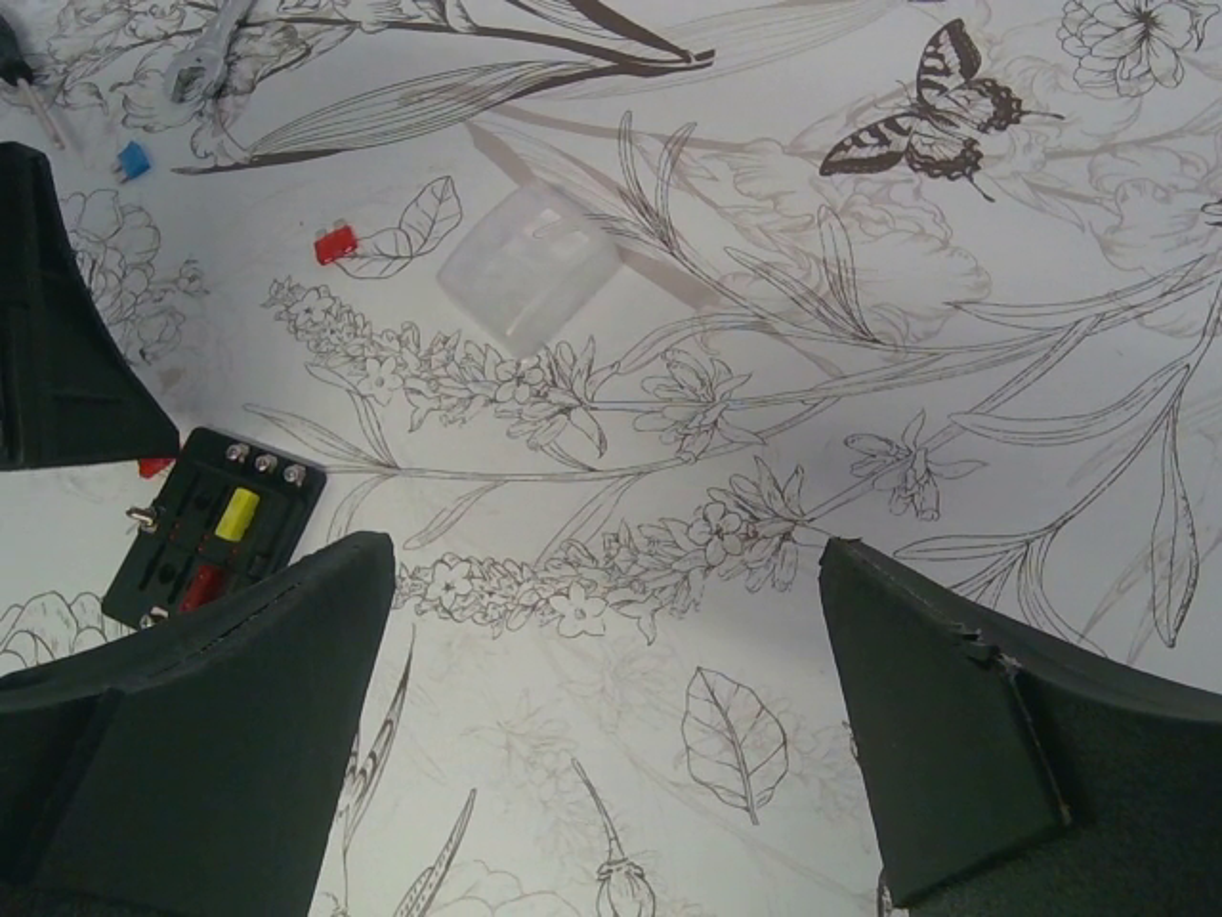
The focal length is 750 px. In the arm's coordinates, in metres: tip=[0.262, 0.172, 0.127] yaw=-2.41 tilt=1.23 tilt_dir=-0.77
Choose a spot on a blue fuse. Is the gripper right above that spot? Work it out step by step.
Blue fuse: at (134, 163)
Where the gripper would land: (672, 631)
Error right in the image ≈ -0.272 m
Error up in the image ≈ 0.244 m
Image right, in the arm's axes = (cos(yaw), sin(yaw)) = (cos(-2.41), sin(-2.41)) = (-0.744, -0.668)
Image up, in the arm's axes = (-sin(yaw), cos(yaw)) = (0.668, -0.744)
Move = error right × image right + error up × image up = -0.272 × (-0.744, -0.668) + 0.244 × (0.668, -0.744) = (0.365, 0.000) m
New position = tip + move = (0.262, 0.172) + (0.365, 0.000) = (0.627, 0.172) m
Length of the move = √(0.365² + 0.000²) = 0.365 m
Lined up (within 0.02 m)? 0.365 ≥ 0.02, so no
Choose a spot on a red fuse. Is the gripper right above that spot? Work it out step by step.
Red fuse: at (337, 243)
Where the gripper would land: (672, 631)
Error right in the image ≈ -0.148 m
Error up in the image ≈ 0.177 m
Image right, in the arm's axes = (cos(yaw), sin(yaw)) = (cos(-2.41), sin(-2.41)) = (-0.744, -0.668)
Image up, in the arm's axes = (-sin(yaw), cos(yaw)) = (0.668, -0.744)
Move = error right × image right + error up × image up = -0.148 × (-0.744, -0.668) + 0.177 × (0.668, -0.744) = (0.228, -0.033) m
New position = tip + move = (0.262, 0.172) + (0.228, -0.033) = (0.490, 0.139) m
Length of the move = √(0.228² + (-0.033)²) = 0.230 m
Lined up (within 0.02 m)? 0.230 ≥ 0.02, so no
